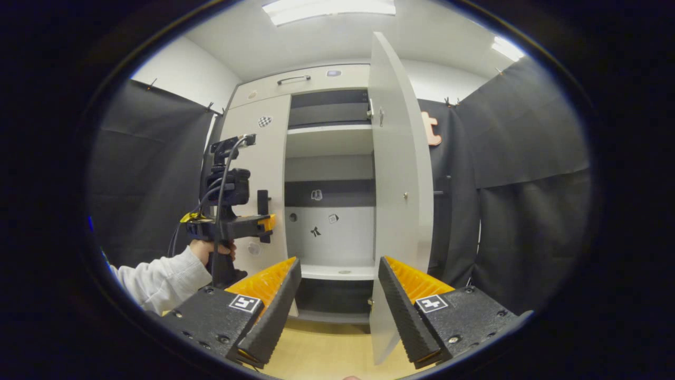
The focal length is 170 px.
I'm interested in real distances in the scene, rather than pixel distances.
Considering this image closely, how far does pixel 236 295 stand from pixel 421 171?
0.174 m

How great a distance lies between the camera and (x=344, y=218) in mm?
708

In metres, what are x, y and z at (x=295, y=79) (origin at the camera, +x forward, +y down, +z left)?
(0.435, -0.437, 0.145)

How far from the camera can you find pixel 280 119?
16.64 inches

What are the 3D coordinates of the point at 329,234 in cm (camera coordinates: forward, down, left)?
(71.5, 19.7, 4.0)

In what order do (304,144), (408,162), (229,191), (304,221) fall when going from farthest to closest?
(304,221)
(304,144)
(229,191)
(408,162)

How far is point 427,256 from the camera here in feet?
0.432

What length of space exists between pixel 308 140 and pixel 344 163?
0.249 metres

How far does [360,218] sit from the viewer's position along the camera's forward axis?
69.9 cm

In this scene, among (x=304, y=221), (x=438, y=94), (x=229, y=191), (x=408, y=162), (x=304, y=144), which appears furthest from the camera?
(x=438, y=94)

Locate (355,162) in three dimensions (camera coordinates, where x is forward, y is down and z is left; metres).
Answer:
(0.698, -0.152, -0.070)

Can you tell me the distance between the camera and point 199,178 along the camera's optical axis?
2.873 feet

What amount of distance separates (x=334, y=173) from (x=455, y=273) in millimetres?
1087

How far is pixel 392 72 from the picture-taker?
0.151 m

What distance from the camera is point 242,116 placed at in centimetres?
43.6

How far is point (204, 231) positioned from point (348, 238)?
58.7 centimetres

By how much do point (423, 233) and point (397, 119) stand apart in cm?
15.0

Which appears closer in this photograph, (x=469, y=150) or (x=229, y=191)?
(x=229, y=191)

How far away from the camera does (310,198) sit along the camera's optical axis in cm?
72.9

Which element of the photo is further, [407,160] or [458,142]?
[458,142]

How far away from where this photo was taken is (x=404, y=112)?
153mm

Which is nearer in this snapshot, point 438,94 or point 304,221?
point 304,221

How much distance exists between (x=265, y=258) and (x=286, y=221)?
1.118 feet
